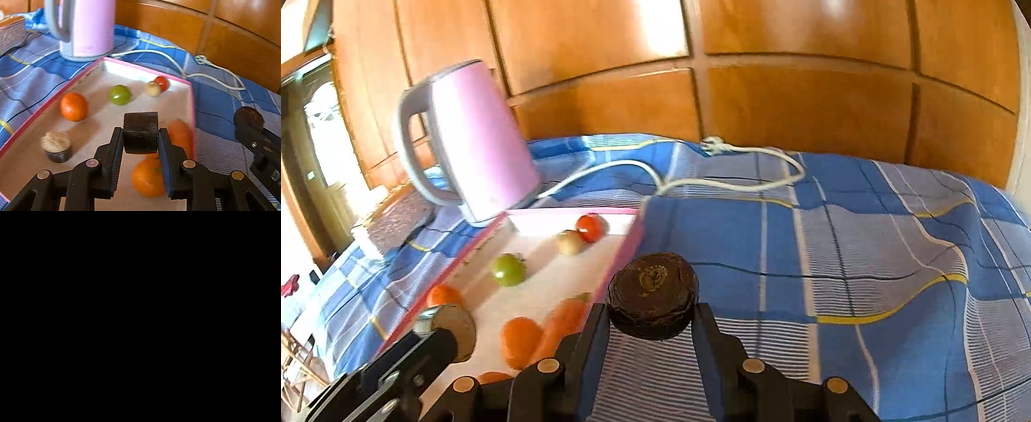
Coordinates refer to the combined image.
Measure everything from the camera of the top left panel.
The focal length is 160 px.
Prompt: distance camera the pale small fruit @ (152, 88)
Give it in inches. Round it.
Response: 11 inches

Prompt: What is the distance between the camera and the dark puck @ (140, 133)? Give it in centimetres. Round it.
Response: 11 centimetres

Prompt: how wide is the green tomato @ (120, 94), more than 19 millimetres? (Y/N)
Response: Y

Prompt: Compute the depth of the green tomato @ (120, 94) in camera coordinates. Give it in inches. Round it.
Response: 9 inches

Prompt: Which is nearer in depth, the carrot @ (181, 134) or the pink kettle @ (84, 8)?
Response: The carrot

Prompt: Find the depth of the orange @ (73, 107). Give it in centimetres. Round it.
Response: 19 centimetres

